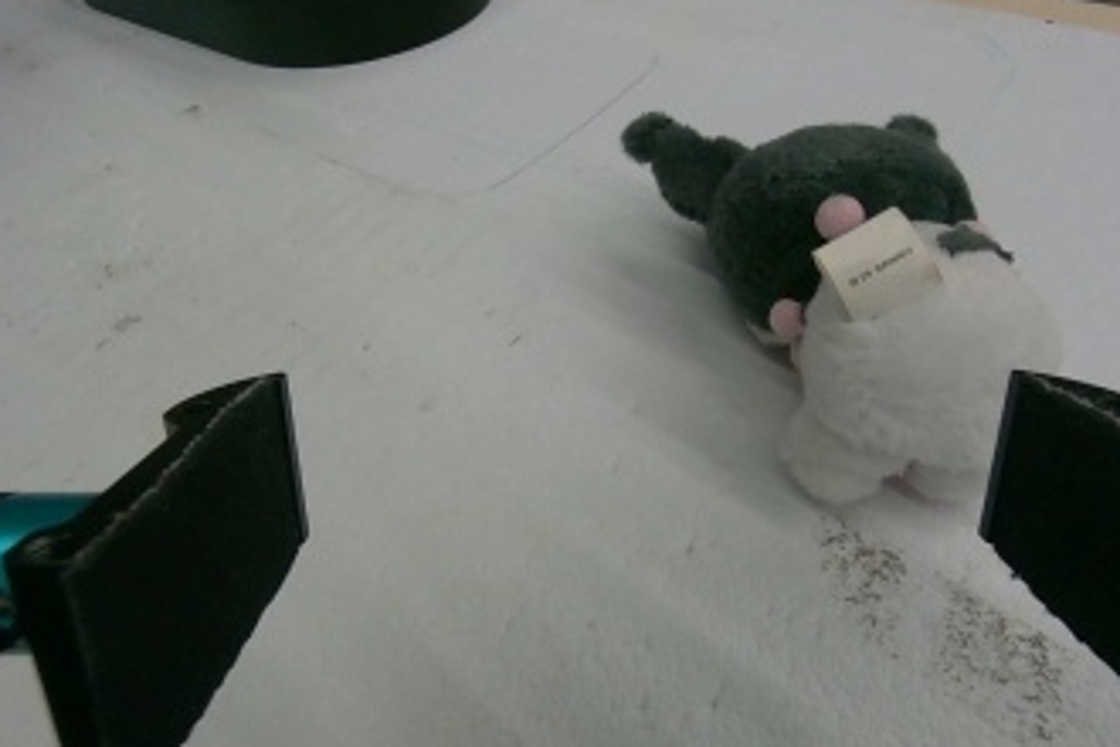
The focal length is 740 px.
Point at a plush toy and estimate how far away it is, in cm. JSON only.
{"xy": [863, 286], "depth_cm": 13.7}
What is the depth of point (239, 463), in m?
0.076
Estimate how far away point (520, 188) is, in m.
0.264
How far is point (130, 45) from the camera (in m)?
0.390
